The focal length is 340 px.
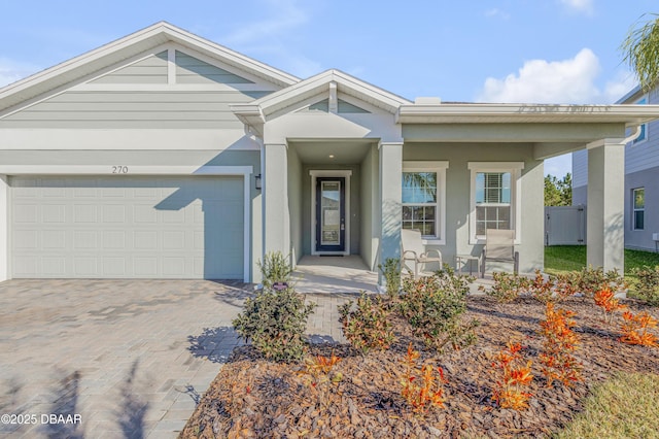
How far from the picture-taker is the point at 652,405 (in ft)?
8.25

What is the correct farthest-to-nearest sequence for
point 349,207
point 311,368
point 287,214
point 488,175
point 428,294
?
point 349,207 > point 488,175 > point 287,214 > point 428,294 > point 311,368

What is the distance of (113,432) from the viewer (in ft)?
7.84

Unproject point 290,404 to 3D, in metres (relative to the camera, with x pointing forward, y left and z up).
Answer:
(2.46, 0.28, -1.35)

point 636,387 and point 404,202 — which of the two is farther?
point 404,202

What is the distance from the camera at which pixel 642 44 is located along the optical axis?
4.50m

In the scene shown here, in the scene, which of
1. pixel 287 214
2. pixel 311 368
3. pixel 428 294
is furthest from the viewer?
pixel 287 214

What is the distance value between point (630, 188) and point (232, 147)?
14.7 meters

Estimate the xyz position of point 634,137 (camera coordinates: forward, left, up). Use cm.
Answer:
(590, -533, 143)

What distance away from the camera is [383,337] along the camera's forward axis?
3.32 m

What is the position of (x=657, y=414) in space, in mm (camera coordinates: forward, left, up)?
(2406, -2338, -1391)

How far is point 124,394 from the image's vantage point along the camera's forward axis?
2871 millimetres

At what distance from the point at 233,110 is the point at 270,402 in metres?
4.31

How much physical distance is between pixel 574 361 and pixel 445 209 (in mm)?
5332

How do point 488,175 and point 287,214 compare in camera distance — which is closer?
point 287,214

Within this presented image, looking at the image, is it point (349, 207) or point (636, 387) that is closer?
point (636, 387)

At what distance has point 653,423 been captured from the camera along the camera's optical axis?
231cm

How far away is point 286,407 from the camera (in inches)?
95.5

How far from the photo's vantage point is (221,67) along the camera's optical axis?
7.08 meters

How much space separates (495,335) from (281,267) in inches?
116

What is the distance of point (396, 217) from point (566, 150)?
3.98 m

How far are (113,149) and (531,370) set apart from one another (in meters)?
8.02

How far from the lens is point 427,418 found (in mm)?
2322
